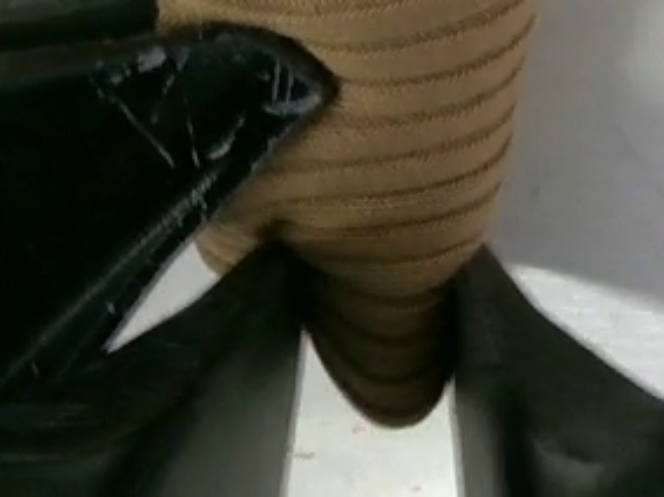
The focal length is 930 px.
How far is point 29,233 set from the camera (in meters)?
0.10

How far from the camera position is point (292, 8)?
93 millimetres

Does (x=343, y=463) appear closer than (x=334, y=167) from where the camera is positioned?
No

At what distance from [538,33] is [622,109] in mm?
16

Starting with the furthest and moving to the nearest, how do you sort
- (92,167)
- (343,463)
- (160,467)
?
(343,463)
(92,167)
(160,467)

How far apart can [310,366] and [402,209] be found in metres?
0.09

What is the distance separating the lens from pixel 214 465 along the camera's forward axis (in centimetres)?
8.4

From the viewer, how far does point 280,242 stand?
5.03 inches

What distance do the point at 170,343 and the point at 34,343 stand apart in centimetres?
2.0

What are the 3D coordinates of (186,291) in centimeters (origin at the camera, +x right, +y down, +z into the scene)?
(-3.0, 0.9, 20.1)

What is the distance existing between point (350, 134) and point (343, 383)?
50 mm

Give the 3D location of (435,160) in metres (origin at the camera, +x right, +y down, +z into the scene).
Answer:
(0.012, -0.011, 0.109)

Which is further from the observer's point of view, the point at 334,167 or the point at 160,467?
the point at 334,167

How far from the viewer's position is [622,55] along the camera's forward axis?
122 mm

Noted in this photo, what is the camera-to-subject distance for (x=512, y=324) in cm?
10.2

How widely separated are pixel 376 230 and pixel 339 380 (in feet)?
0.12

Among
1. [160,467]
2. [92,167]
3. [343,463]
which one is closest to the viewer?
[160,467]

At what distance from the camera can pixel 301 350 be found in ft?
0.47

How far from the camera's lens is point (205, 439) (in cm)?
8.3

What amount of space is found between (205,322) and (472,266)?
39 millimetres

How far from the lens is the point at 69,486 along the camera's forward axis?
53mm

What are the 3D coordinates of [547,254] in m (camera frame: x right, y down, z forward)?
(0.035, 0.001, 0.148)
